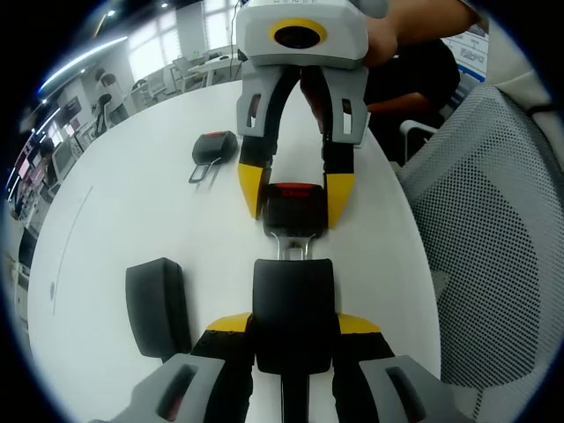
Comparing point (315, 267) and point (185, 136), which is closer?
point (315, 267)

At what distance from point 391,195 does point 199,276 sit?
0.680 feet

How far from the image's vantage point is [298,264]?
0.374 ft

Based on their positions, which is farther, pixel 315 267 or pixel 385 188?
pixel 385 188

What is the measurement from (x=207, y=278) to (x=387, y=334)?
0.150 meters

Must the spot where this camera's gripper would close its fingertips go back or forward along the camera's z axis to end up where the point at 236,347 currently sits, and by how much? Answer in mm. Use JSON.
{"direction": "back", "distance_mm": 45}

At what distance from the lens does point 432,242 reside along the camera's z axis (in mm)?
168

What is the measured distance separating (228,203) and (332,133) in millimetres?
116

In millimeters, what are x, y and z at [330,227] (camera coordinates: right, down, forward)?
(35, 2, 162)

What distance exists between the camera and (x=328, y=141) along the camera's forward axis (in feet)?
0.412

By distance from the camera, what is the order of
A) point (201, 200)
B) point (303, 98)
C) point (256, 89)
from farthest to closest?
point (303, 98)
point (201, 200)
point (256, 89)

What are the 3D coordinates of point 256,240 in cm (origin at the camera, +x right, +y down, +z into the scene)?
(-2.9, 1.2, 15.6)

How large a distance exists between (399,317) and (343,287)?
0.056 m

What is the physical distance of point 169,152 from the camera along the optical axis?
0.234m

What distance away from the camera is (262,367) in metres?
0.094

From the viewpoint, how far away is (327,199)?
0.143 meters

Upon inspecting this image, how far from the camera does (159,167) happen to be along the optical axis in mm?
215

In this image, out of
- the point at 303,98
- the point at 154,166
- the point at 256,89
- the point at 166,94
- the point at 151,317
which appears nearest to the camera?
the point at 151,317

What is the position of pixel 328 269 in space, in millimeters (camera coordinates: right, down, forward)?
(24, 27, 114)

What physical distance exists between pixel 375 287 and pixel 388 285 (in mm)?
12

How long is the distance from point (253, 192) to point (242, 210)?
3.0cm

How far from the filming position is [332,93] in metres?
0.107

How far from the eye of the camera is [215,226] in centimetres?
16.3

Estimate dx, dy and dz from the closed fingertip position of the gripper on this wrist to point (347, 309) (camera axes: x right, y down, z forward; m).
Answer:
(0.039, 0.004, 0.010)

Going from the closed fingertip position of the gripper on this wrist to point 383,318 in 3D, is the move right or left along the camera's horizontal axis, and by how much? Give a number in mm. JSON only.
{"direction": "right", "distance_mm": 69}

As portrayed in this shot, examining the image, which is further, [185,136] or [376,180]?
[185,136]

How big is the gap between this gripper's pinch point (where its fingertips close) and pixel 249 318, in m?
0.033
